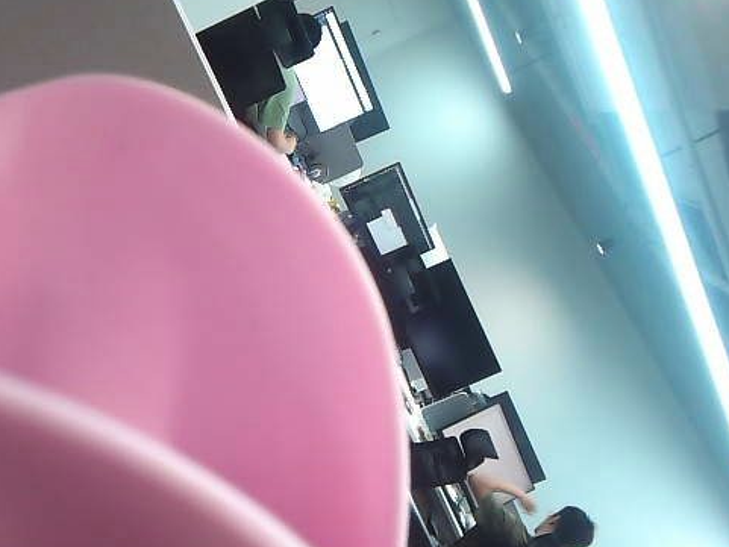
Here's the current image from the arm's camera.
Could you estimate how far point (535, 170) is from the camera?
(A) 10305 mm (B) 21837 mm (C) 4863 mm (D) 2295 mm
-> C
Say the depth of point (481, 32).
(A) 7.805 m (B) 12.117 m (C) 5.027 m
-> C
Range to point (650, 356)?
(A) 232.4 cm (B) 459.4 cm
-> B
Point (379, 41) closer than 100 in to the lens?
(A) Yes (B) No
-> B
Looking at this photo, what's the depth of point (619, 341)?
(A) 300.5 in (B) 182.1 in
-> B
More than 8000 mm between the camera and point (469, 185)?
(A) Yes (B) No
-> B
